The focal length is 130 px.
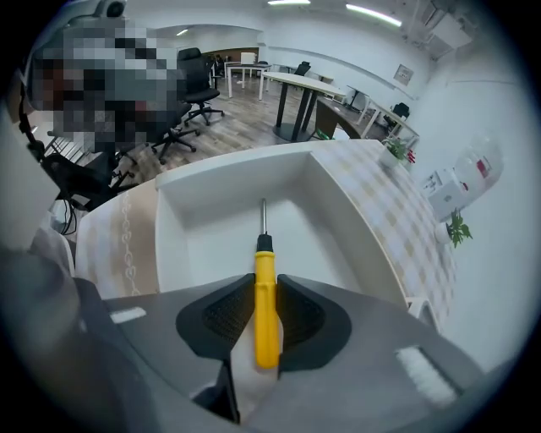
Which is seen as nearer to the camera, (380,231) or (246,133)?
(380,231)

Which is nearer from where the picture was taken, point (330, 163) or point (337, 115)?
point (330, 163)

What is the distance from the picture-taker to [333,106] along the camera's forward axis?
2.724 metres

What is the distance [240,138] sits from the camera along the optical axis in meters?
1.502

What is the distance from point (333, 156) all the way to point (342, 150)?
5.0 centimetres

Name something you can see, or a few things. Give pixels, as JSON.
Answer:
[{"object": "container", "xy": [168, 246]}]

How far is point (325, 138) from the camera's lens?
104.6 centimetres

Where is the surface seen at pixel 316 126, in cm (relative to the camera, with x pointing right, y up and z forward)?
(46.5, 83.4, 104.5)

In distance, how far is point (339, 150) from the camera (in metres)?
0.269

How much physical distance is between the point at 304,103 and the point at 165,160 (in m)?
1.751

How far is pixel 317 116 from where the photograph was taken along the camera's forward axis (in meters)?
0.941

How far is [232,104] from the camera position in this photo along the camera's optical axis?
207.8cm

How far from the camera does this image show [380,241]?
0.554ft

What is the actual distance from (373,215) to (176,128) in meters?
2.446

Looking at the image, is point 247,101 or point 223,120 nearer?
point 223,120

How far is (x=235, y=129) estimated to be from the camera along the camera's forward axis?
5.230 feet

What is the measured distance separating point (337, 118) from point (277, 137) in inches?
38.15

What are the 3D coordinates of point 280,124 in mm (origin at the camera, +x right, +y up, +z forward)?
(184, 1345, 1709)
